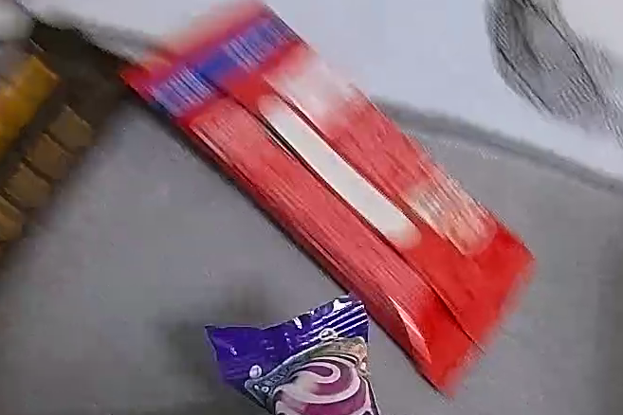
How far away from the viewer does the red packet at (431, 263) sit?
about 22.6cm
What's the end-to-end length of the red packet at (431, 263)?
about 14.8cm
